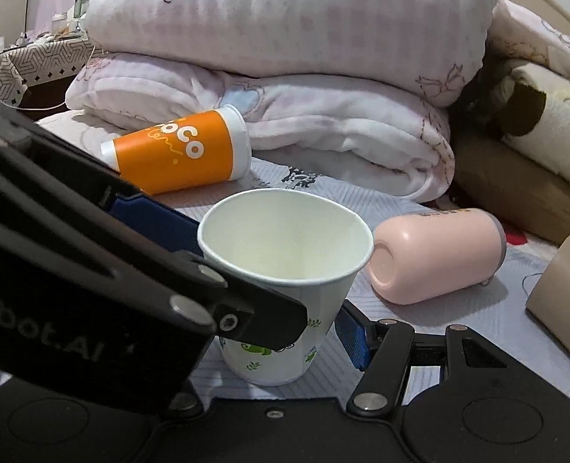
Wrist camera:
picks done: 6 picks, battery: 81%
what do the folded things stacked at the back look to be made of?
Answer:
They look like soft, padded fabric.
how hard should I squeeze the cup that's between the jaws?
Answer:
Gently, it could crush.
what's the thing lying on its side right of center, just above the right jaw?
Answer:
It's a pink cylindrical container, like a cup or tumbler.
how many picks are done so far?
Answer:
6 picks are done so far.
Checking: how far is the pink tumbler at pixel [434, 256] from my camera right now?
Answer:
18.3 centimetres
